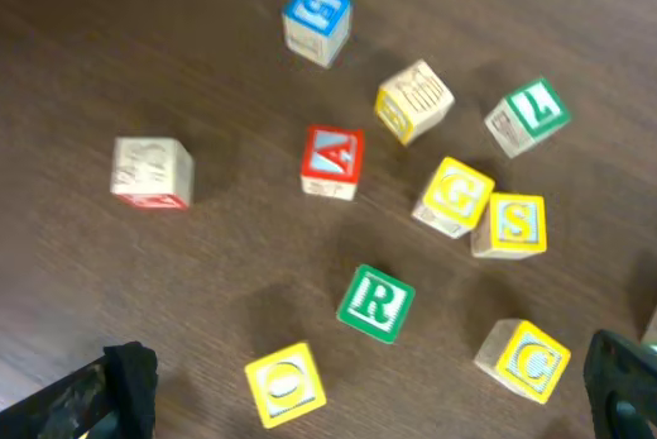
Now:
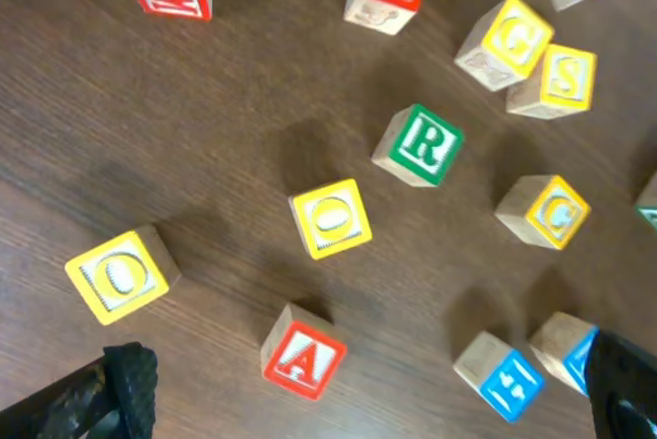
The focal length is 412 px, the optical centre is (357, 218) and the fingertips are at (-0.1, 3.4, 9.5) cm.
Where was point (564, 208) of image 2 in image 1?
[539, 355]
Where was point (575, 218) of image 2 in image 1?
[554, 366]
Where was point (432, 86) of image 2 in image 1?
[391, 241]
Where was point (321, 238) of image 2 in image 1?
[274, 405]
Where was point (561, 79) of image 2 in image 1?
[511, 224]
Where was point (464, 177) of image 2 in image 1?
[435, 327]
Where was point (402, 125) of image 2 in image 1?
[351, 286]
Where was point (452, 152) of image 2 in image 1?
[404, 307]
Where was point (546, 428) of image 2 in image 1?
out of view
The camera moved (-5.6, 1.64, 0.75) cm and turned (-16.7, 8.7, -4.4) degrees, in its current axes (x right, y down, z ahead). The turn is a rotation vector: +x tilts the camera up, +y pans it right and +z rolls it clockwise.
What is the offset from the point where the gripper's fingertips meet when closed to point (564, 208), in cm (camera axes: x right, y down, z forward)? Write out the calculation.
Match in image 1: (539, 355)
Lens distortion: small
Corrected for the turn = (539, 355) rotated by (16.7, -8.7, 4.4) degrees = (455, 236)
Shift in x = 455 − 564 = -109 px
Pixels from centre = 455 − 357 = 98 px
Depth = (focal length × move right − pixels from centre × move ahead) ÷ shift = (412 × (-5.6) − 98 × 0.75) ÷ (-109) = (-2307.2 − 73.5) ÷ (-109) = -2380.7 ÷ (-109) = 21.8 cm
Right of the camera = (x − centre x) × depth ÷ focal length = (564 − 357) × 21.8 ÷ 412 = 11.0 cm
Down from the camera = (y − centre y) × depth ÷ focal length = (208 − 218) × 21.8 ÷ 412 = -0.5 cm
Offset = (right, down, depth) − fingertips = (11.0, -0.5, 21.8) − (-0.1, 3.4, 9.5) = (11.1, -3.9, 12.3) cm
Between the fingers? no
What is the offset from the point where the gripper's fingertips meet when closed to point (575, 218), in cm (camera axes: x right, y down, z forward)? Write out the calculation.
Match in image 1: (554, 366)
Lens distortion: small
Corrected for the turn = (554, 366) rotated by (16.7, -8.7, 4.4) degrees = (466, 246)
Shift in x = 466 − 575 = -109 px
Pixels from centre = 466 − 357 = 109 px
Depth = (focal length × move right − pixels from centre × move ahead) ÷ shift = (412 × (-5.6) − 109 × 0.75) ÷ (-109) = (-2307.2 − 81.75) ÷ (-109) = -2388.95 ÷ (-109) = 21.9 cm
Right of the camera = (x − centre x) × depth ÷ focal length = (575 − 357) × 21.9 ÷ 412 = 11.6 cm
Down from the camera = (y − centre y) × depth ÷ focal length = (218 − 218) × 21.9 ÷ 412 = 0.0 cm
Offset = (right, down, depth) − fingertips = (11.6, 0.0, 21.9) − (-0.1, 3.4, 9.5) = (11.7, -3.4, 12.4) cm
Between the fingers? no
